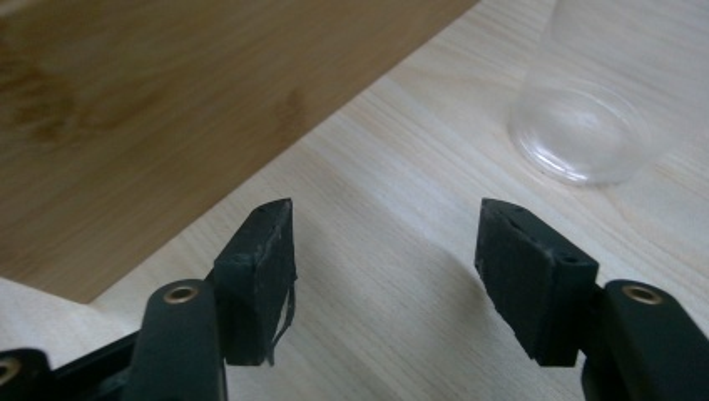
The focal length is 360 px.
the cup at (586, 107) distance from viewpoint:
10cm.
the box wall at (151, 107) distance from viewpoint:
8cm.
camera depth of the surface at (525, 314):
7cm.
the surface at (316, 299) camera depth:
11cm.
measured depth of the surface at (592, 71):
9cm.
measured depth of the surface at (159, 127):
9cm.
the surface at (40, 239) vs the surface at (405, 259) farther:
The surface at (405, 259).
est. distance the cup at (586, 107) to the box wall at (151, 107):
11cm.
